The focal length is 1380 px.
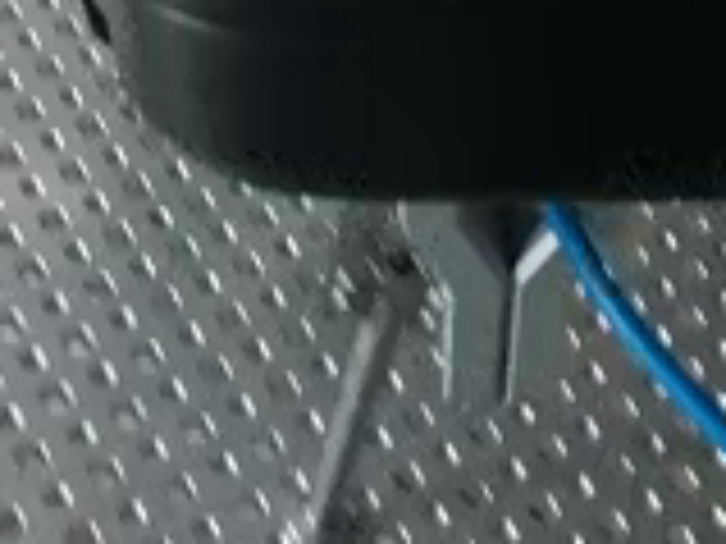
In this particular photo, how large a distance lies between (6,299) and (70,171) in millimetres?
53

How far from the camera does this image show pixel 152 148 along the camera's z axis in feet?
1.462

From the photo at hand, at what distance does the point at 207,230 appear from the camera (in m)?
0.427

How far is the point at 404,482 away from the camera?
38.9 centimetres

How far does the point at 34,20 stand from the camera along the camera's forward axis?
46.8cm

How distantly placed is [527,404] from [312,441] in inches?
2.59

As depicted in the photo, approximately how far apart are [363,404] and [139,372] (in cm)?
9.7

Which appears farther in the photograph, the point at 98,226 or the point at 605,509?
the point at 98,226

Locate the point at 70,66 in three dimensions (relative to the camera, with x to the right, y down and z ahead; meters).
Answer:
(-0.095, -0.067, 0.458)

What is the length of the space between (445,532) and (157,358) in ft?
0.317

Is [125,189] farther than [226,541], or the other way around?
[125,189]

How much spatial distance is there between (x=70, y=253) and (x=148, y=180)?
3.6 centimetres

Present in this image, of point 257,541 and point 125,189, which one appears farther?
point 125,189

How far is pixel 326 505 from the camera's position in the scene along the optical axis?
0.361 m

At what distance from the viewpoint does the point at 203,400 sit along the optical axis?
39.2 cm

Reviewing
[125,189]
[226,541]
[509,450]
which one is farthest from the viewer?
[125,189]

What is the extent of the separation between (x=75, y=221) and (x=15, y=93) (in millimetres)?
54

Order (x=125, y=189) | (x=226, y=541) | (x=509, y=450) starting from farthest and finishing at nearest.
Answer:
(x=125, y=189) > (x=509, y=450) > (x=226, y=541)

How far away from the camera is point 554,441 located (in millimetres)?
403

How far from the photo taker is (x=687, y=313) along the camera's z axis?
0.439 m

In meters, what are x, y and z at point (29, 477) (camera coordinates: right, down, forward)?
(-0.088, 0.055, 0.370)

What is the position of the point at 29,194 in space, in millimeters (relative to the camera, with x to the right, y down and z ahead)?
(-102, -24, 429)

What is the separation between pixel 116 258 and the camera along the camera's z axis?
417 mm
